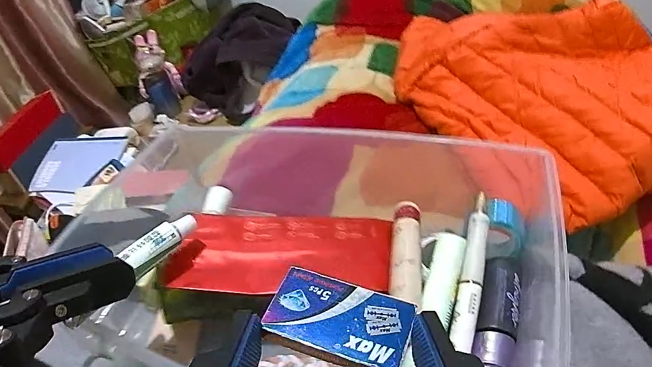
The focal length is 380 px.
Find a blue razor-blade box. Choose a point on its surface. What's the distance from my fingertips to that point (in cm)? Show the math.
Where the fingertips would meet: pixel (335, 333), depth ≈ 12.9 cm
Blue razor-blade box: pixel (340, 322), depth ≈ 12.0 cm
Forward = object depth - fingertip depth = 12.0 - 12.9 = -0.9 cm
Right of the fingertips ≈ 0.2 cm
Down from the fingertips ≈ -0.6 cm
Distance = √(forward² + right² + down²) = √((-0.9)² + 0.2² + (-0.6)²) = 1.1 cm
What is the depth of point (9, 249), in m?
0.567
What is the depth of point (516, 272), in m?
0.180
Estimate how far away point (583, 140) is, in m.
0.330
